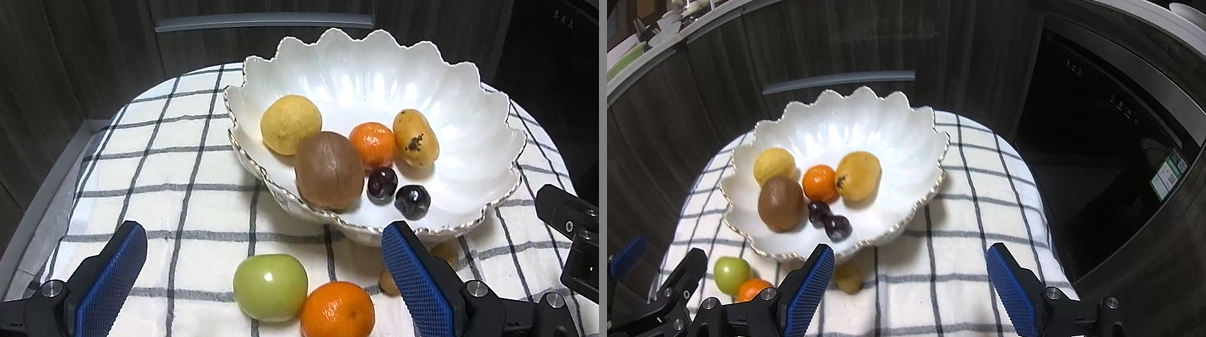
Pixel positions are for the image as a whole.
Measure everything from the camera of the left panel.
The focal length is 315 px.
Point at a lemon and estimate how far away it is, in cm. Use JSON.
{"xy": [291, 125], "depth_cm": 26.7}
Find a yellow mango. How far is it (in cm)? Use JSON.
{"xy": [417, 137], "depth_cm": 25.0}
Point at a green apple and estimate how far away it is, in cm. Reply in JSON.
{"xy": [271, 287], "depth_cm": 17.2}
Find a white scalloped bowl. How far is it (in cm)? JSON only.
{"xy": [447, 97], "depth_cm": 32.2}
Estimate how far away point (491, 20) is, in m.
0.671
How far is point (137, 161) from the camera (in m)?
0.318
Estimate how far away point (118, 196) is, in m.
0.282
